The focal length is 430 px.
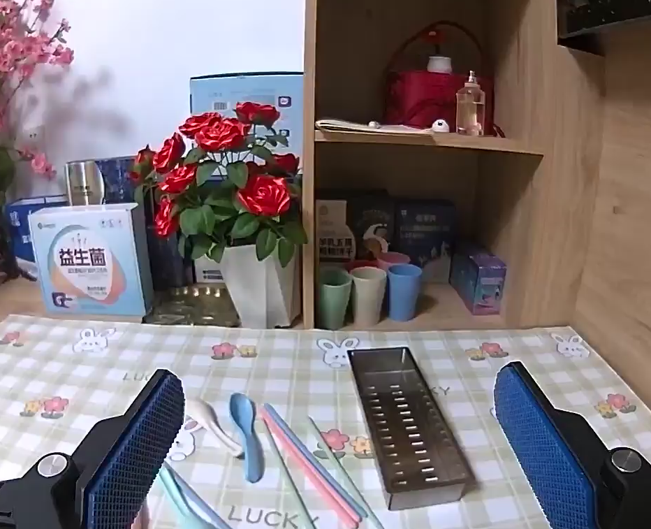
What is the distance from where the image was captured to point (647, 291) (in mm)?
559

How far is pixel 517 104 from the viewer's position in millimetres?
772

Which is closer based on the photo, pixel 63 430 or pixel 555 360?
pixel 63 430

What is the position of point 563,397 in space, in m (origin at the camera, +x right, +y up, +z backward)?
(0.365, -0.206, -0.570)

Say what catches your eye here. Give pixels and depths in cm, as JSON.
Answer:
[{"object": "red rose pot", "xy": [259, 286], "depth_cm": 77.9}, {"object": "blue spoon", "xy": [246, 430], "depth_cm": 52.2}, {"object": "white spoon", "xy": [211, 421], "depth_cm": 53.1}, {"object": "checked bunny mat", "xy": [15, 377], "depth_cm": 57.8}, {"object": "teal spoon", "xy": [198, 527], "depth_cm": 35.9}, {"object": "perforated metal tray", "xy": [406, 426], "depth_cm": 53.9}]

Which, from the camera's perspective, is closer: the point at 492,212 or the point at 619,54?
the point at 619,54

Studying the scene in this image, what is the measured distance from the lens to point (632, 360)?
58.1 cm

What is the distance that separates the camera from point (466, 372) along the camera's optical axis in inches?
25.79

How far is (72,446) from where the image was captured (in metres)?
0.46

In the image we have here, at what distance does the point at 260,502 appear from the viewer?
416 millimetres

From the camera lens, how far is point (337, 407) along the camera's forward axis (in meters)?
0.58

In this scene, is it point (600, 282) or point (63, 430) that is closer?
point (63, 430)

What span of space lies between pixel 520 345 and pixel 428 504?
0.43m

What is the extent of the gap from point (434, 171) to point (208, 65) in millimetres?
630

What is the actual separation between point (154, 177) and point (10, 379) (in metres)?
0.46

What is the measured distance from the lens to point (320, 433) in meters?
0.53

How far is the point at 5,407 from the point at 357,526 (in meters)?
0.54

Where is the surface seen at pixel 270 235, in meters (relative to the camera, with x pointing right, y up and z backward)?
(-0.088, 0.047, -0.687)
